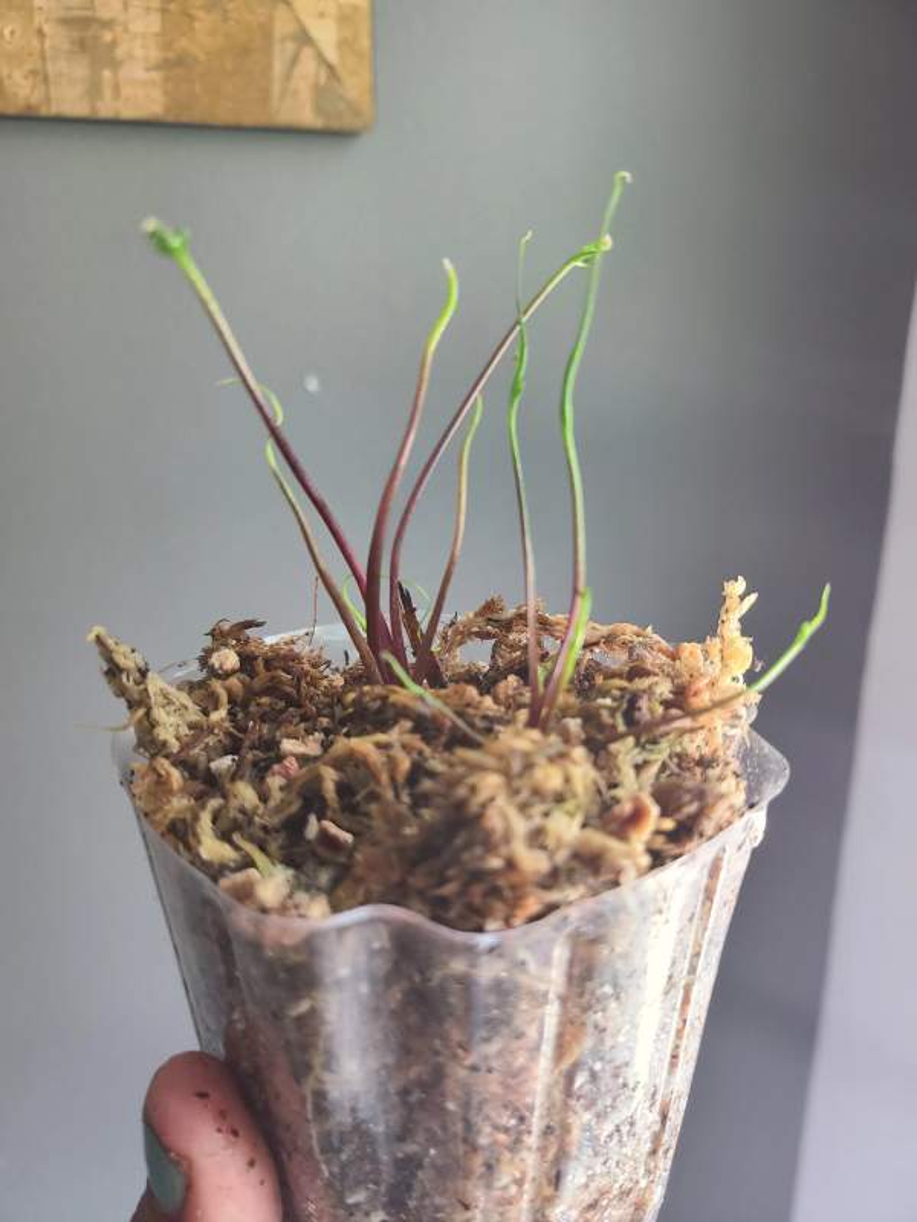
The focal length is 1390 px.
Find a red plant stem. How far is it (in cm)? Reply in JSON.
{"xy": [459, 422], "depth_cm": 21.4}
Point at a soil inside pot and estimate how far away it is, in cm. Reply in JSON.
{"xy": [436, 772], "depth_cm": 18.8}
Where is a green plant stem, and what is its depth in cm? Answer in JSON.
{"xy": [573, 455], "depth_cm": 19.6}
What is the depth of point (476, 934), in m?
0.177
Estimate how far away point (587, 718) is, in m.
0.197
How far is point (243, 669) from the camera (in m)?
0.236
